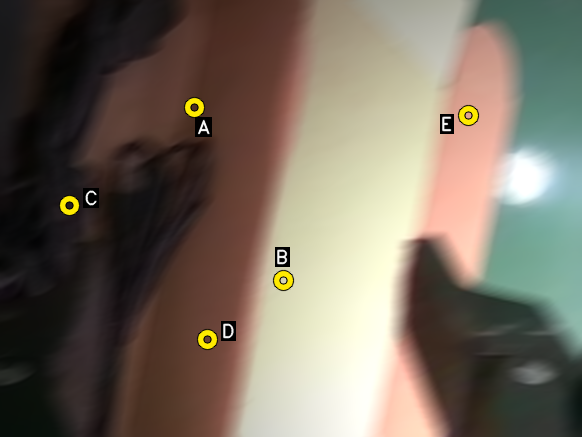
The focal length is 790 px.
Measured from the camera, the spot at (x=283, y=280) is 32.7 cm away.
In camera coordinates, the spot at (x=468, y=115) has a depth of 46.8 cm.
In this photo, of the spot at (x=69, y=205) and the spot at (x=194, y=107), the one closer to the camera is the spot at (x=69, y=205).
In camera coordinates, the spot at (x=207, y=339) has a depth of 30.5 cm.
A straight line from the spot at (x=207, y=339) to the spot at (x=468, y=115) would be 23.5 cm long.
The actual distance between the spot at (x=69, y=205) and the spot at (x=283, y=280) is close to 10.0 cm.
